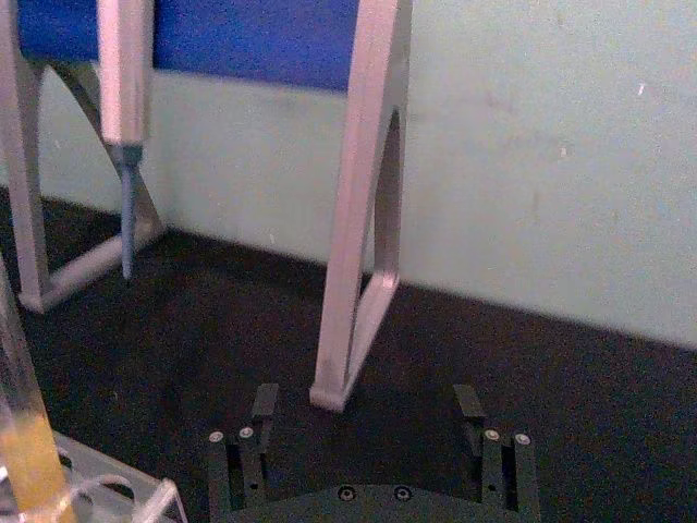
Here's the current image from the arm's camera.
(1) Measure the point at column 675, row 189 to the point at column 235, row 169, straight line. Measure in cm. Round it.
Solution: 39 cm
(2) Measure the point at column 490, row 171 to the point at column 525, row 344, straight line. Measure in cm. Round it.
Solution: 15 cm
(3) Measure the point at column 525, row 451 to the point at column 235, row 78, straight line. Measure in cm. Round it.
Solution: 25 cm
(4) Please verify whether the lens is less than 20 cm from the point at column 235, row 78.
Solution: no
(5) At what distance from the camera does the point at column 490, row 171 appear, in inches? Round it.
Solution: 14 in
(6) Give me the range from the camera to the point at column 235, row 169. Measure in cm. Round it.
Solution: 45 cm
